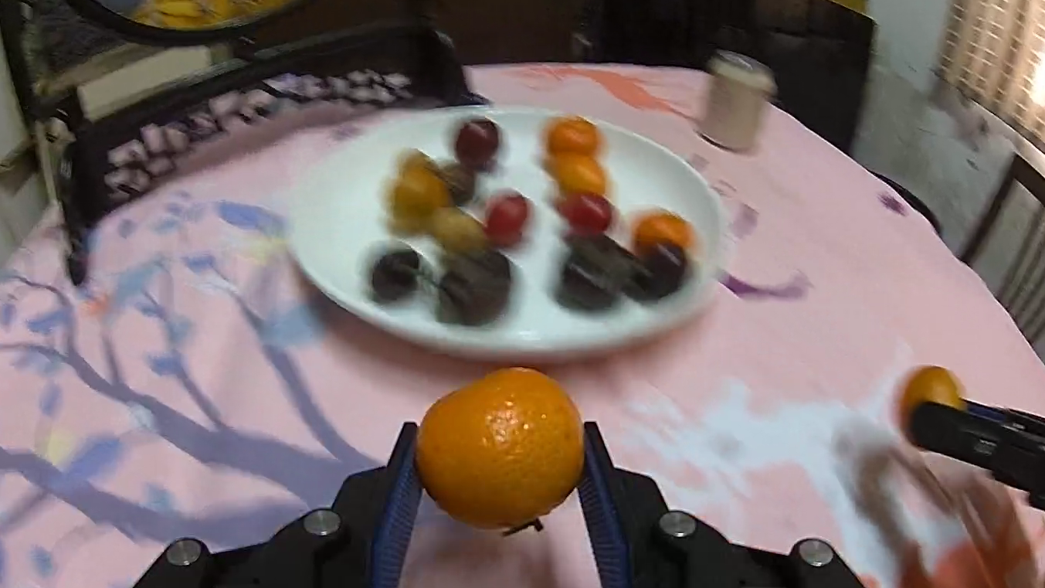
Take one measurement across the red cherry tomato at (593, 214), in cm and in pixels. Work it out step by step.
Physical span ≈ 3.0 cm
Endpoints: (561, 214), (613, 214)
Span in pixels = 613 - 561 = 52 px
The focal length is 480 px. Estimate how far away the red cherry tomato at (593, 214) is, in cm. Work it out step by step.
Distance from the camera = focal length * physical span / span in pixels = 480 * 3.0 / 52 = 27.7 cm
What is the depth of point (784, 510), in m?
0.163
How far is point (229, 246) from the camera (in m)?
0.273
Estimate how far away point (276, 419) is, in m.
0.189
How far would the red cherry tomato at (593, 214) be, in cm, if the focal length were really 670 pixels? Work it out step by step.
Distance from the camera = focal length * physical span / span in pixels = 670 * 3.0 / 52 = 38.7 cm
